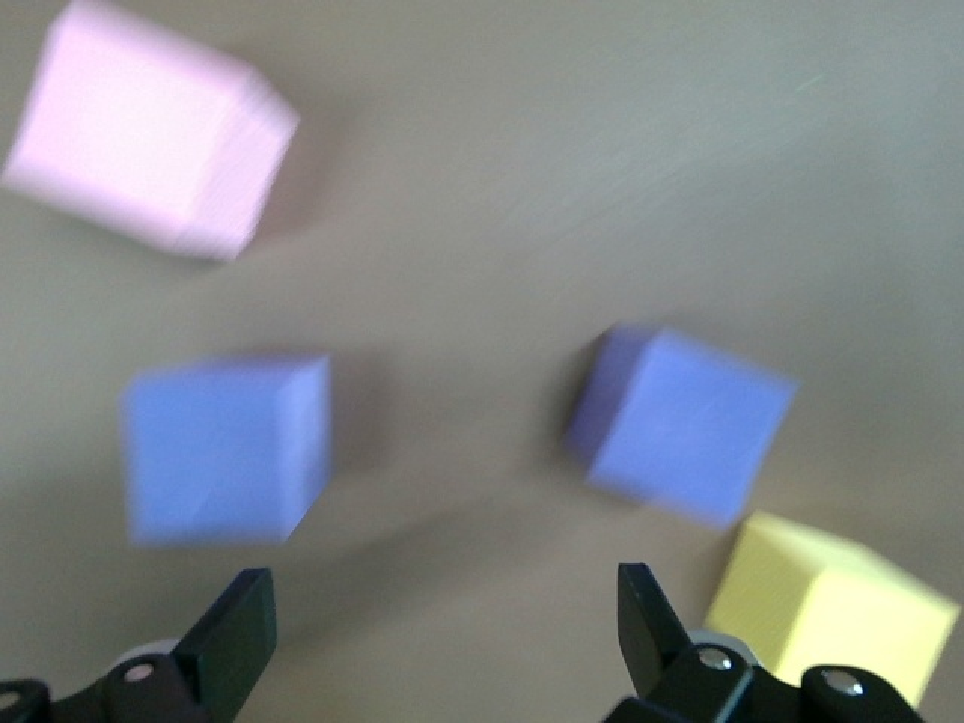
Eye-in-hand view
Q: What left/right and up/down correction puts the yellow block near (808, 595) dead ahead of the jaws? Tell me briefly.
A: That's 147 millimetres to the right and 46 millimetres down.
Q: What left/right and up/down correction puts the blue block near (226, 436) dead ahead of the jaws? Tell me briefly.
A: That's 86 millimetres to the left and 26 millimetres up.
Q: What left/right and up/down correction puts the pink block near (155, 136) dead ahead of the jaws? Tell me briefly.
A: That's 103 millimetres to the left and 134 millimetres up.
Q: How far does the hand need to go straight ahead to be even with the pink block near (155, 136)? Tell me briefly.
A: About 54 millimetres along the axis.
Q: Estimate how much forward motion is left before the fingertips come level with the yellow block near (808, 595). Tell me briefly.
A: 72 millimetres.
Q: how far do the fingers have to go forward to get to the blue block near (226, 436)
Tell me briefly.
A: Roughly 60 millimetres ahead of the tips.
